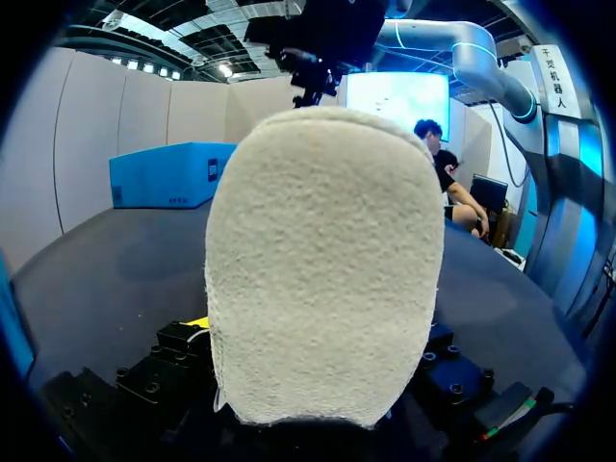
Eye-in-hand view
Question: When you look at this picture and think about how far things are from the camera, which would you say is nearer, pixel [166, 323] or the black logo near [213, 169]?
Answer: pixel [166, 323]

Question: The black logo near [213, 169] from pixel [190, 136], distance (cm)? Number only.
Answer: 226.0

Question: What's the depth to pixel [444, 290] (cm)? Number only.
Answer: 18.2

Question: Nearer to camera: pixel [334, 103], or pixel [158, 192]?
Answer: pixel [158, 192]

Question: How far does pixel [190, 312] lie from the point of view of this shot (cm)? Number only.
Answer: 13.6

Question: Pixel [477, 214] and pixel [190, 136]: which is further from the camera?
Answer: pixel [190, 136]

